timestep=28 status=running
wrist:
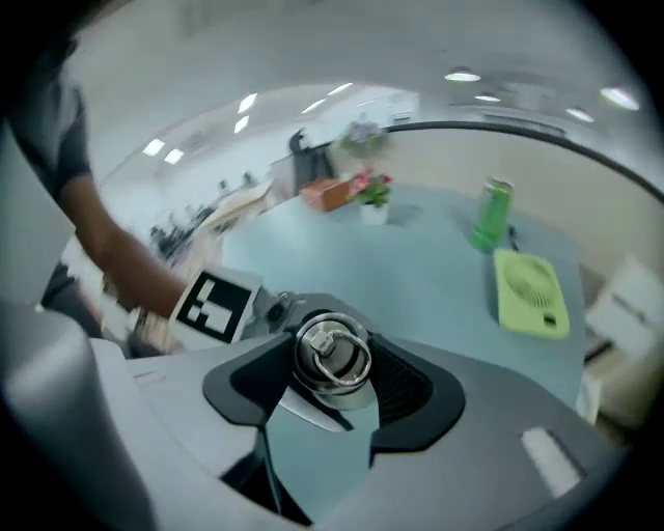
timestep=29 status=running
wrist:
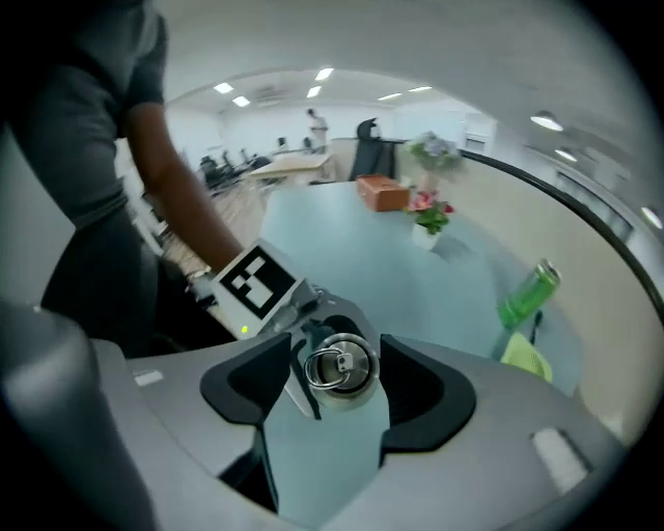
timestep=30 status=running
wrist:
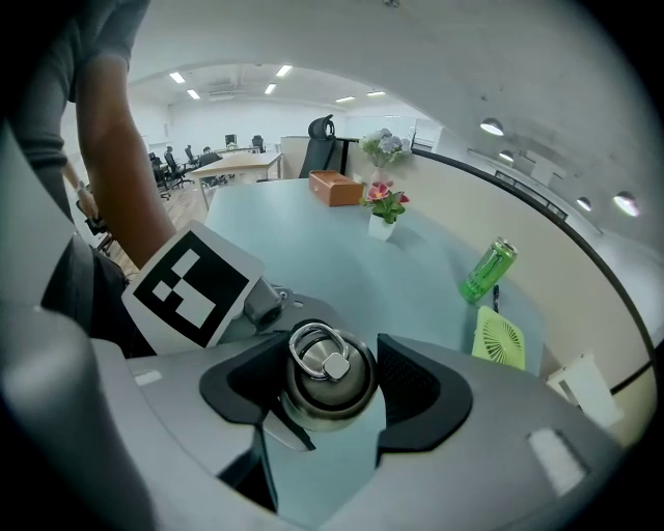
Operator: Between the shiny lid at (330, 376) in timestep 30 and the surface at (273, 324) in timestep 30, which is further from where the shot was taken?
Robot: The surface at (273, 324) in timestep 30 is more distant.
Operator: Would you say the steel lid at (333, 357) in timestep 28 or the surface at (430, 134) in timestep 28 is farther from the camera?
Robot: That would be the surface at (430, 134) in timestep 28.
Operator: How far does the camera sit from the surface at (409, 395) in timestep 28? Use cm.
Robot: Somewhere near 6.1 cm.
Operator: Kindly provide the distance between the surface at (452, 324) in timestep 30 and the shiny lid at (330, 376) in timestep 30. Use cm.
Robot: Roughly 28.1 cm.
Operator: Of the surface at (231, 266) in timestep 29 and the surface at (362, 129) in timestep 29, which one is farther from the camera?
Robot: I'd go with the surface at (362, 129) in timestep 29.
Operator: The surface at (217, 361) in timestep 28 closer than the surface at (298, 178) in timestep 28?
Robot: Yes
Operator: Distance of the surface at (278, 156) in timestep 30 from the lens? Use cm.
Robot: 171.6 cm from the camera.
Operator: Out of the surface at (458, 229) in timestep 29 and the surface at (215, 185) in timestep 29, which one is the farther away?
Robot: The surface at (215, 185) in timestep 29 is further.
